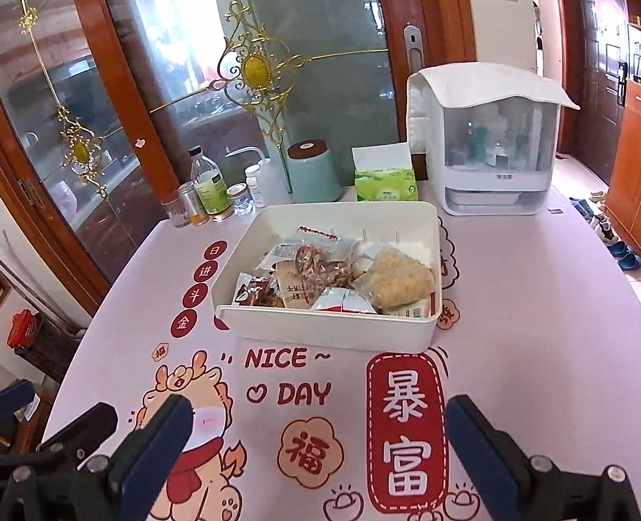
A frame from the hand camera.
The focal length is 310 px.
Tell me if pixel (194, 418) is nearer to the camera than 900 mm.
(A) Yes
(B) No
A

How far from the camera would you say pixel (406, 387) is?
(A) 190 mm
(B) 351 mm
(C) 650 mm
B

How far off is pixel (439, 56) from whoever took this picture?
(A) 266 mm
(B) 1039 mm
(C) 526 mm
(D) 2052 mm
C

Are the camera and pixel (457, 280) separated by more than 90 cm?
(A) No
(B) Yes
A

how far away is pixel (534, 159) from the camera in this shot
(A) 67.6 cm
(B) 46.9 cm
B

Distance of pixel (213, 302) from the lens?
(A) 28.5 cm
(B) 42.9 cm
B

